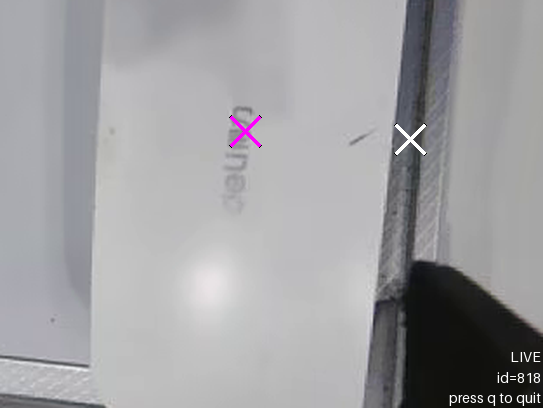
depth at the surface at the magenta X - 17.6 centimetres
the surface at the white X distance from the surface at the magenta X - 4.7 centimetres
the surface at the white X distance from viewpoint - 20.4 centimetres
